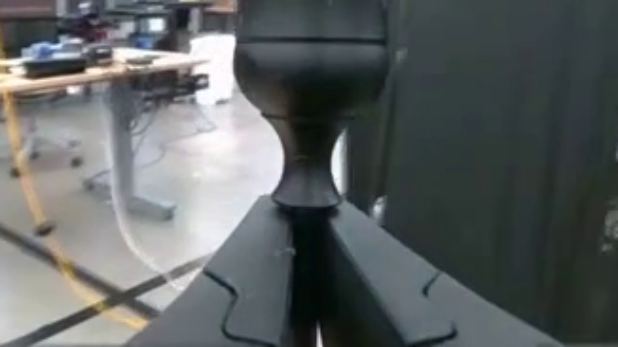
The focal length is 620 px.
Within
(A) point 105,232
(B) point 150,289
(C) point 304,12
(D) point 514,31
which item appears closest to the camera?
(C) point 304,12

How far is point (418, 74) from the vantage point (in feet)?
6.929

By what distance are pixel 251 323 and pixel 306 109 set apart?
40 mm

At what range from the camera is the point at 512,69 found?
1.841 metres

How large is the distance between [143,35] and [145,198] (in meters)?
2.089

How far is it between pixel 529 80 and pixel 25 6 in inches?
104.29

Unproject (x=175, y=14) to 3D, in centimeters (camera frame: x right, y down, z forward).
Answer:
(-116.8, -138.6, 513.8)

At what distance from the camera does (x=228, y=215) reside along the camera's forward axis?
3105mm

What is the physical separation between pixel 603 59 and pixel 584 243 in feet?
1.641

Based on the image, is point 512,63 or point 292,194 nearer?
point 292,194

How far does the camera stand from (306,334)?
0.319 ft

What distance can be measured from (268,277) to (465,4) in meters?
1.993

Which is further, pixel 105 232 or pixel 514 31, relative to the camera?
pixel 105 232

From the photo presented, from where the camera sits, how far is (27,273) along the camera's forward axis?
2.458 m

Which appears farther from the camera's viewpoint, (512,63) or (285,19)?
(512,63)

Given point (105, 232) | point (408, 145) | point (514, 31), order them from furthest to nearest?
point (105, 232), point (408, 145), point (514, 31)

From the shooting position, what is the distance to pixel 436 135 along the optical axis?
6.854 ft

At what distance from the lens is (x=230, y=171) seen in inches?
147.36

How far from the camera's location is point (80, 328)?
2116mm

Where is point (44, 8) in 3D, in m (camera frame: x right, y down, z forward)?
(-1.489, -0.924, 3.224)

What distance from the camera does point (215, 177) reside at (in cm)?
365.2

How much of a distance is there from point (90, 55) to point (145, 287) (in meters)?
1.095

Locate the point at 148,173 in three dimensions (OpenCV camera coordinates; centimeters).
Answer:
(-98.3, -0.1, 366.8)
